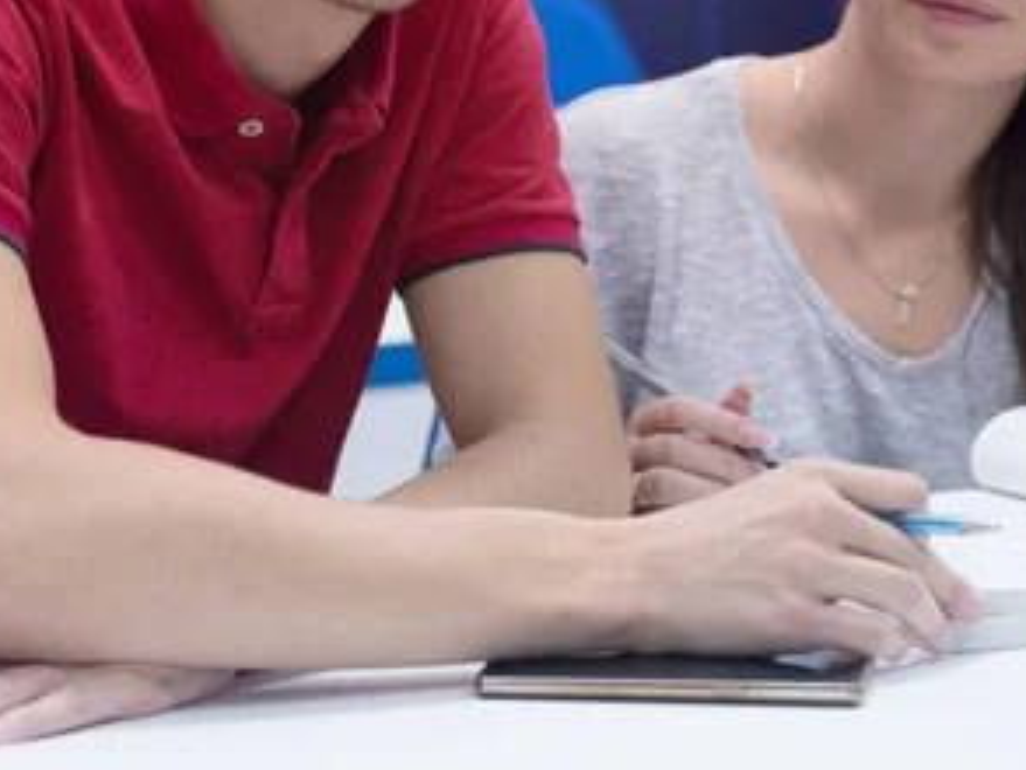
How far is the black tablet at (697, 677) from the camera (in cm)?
114.3
